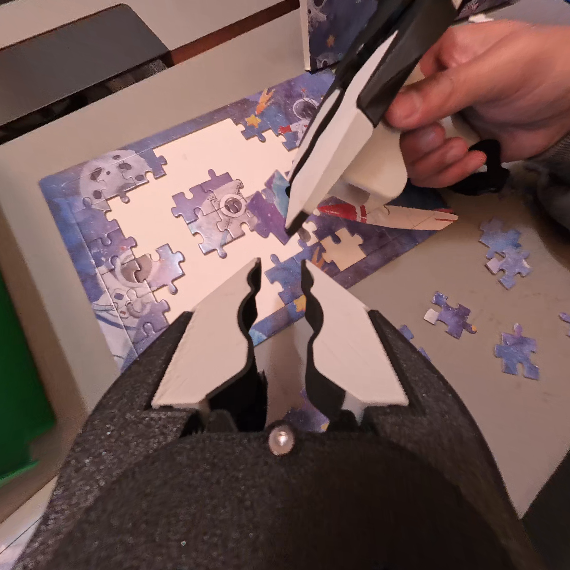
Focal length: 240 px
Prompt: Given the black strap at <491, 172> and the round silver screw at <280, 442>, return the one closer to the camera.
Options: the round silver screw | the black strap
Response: the round silver screw

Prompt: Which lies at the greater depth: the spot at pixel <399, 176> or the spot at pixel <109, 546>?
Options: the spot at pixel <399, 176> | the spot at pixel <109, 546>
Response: the spot at pixel <399, 176>

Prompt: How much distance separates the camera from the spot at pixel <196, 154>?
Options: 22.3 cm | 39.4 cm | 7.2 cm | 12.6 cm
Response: 22.3 cm

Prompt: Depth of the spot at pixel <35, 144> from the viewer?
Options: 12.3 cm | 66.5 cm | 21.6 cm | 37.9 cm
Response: 21.6 cm

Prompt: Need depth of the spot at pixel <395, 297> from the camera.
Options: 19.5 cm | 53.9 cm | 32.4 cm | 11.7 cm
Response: 19.5 cm

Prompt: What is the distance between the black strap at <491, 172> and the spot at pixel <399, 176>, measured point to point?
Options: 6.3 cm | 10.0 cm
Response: 10.0 cm

